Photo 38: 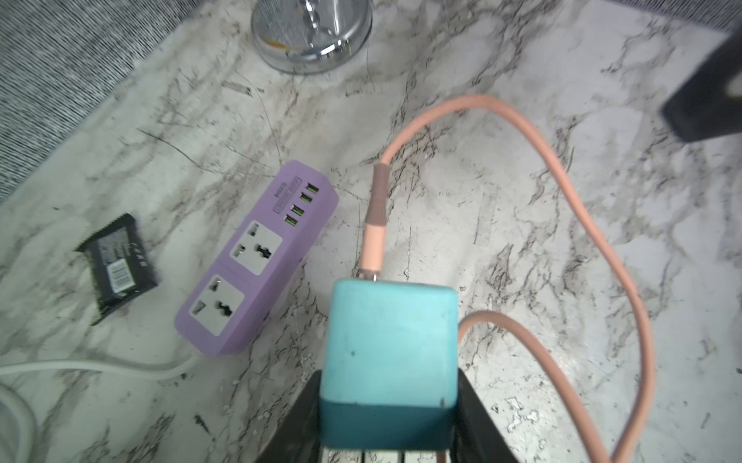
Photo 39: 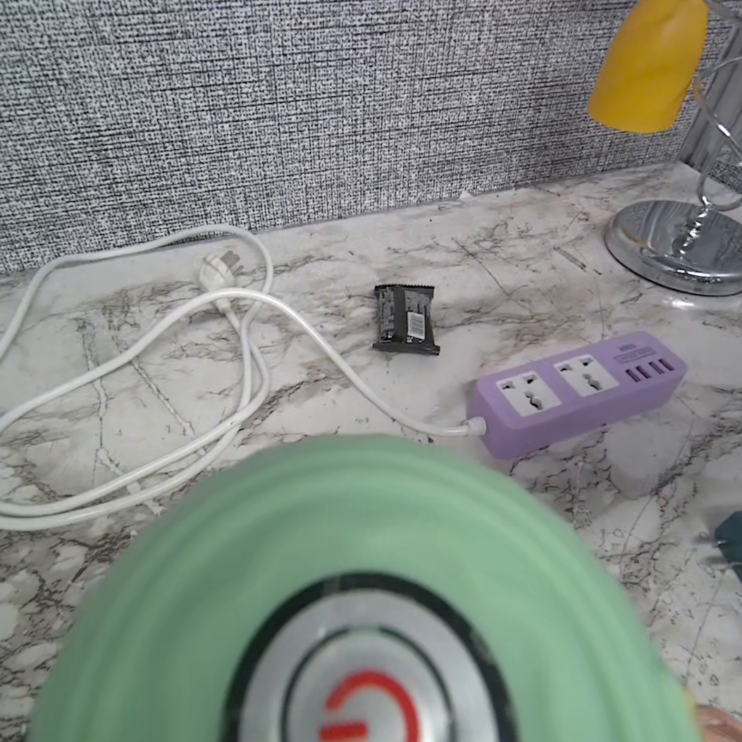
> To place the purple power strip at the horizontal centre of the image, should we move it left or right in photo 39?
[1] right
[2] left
[2] left
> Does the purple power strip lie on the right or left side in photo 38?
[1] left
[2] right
[1] left
